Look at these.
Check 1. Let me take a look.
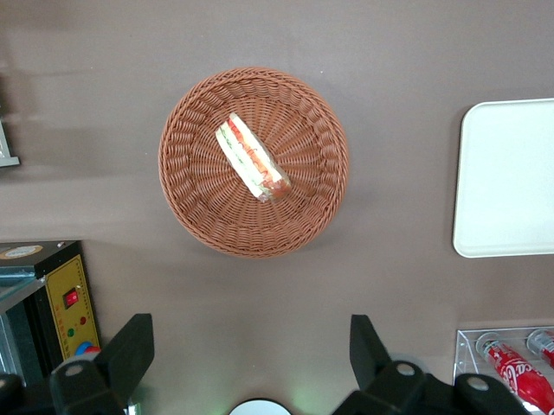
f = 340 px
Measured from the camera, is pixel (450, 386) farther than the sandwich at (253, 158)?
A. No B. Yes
A
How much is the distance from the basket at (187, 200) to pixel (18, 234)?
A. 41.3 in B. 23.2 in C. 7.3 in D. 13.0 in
D
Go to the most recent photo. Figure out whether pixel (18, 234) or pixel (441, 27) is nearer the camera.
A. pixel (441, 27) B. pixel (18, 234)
A
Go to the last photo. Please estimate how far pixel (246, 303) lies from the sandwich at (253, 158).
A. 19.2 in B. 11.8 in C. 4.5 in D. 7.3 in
B
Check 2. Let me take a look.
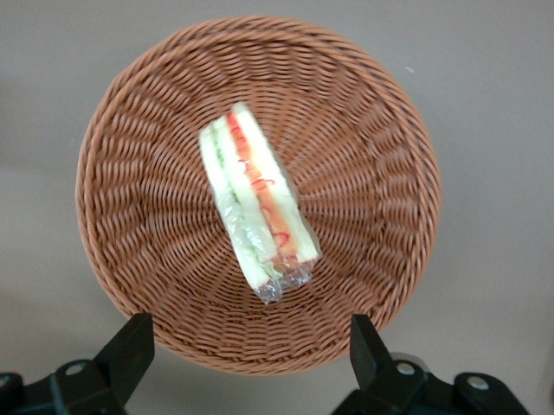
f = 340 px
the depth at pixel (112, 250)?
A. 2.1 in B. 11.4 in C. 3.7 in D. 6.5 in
B
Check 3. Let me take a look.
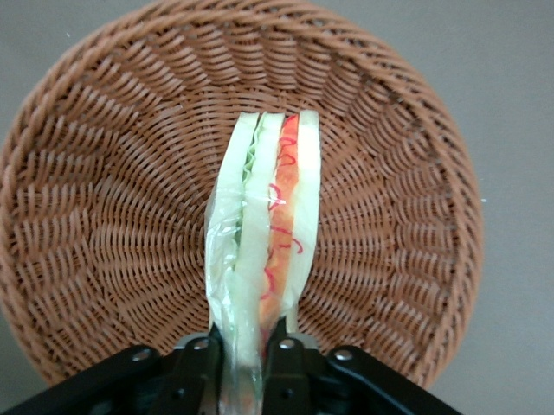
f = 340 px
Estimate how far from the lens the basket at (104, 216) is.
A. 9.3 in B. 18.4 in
A
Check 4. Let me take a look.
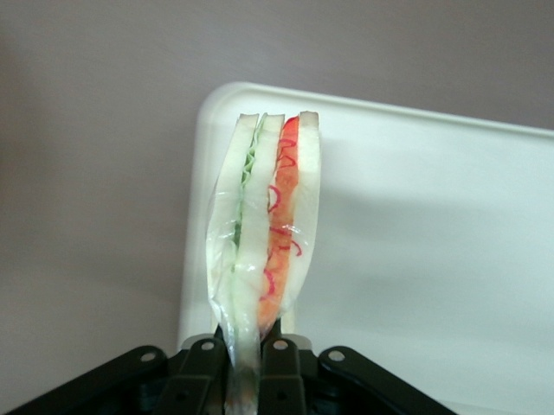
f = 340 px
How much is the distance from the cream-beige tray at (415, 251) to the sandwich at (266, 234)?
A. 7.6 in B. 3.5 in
A
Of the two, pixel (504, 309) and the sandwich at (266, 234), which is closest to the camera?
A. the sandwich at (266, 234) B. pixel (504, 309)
A
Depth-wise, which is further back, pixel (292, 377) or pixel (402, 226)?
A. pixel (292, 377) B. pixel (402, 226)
B
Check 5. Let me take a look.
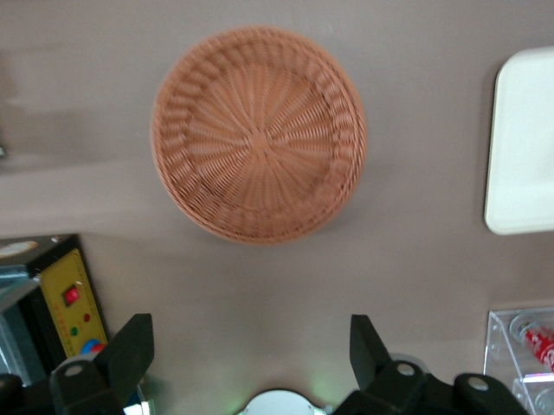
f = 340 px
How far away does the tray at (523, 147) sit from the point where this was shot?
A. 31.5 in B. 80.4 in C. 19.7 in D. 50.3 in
C
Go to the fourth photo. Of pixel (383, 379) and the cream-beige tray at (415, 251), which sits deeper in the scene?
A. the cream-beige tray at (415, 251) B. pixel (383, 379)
A
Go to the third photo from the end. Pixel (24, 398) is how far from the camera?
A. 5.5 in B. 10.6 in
B
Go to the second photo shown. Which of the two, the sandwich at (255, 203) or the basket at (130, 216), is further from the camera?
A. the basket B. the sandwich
A
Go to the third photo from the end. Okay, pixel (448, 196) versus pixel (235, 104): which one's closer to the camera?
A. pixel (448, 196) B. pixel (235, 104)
A
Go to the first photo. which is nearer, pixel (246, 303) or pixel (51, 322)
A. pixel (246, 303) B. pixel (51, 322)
B
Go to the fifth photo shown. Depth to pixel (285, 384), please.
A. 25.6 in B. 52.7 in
A
